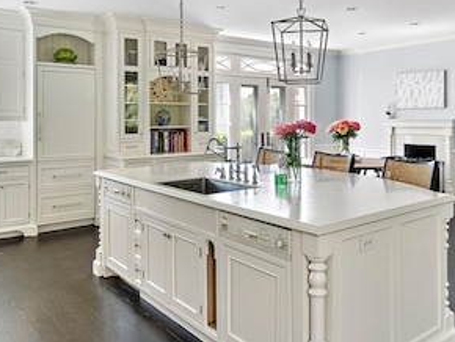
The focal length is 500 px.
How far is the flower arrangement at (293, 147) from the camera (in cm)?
315.4
